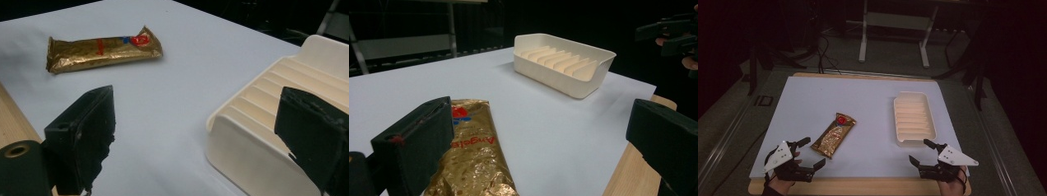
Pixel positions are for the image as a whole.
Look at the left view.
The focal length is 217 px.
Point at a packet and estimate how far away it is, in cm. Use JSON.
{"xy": [105, 48], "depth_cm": 37.6}
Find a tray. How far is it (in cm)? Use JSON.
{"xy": [270, 114], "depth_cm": 22.4}
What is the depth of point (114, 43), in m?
0.39
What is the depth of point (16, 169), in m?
0.06
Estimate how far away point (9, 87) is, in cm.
32.5
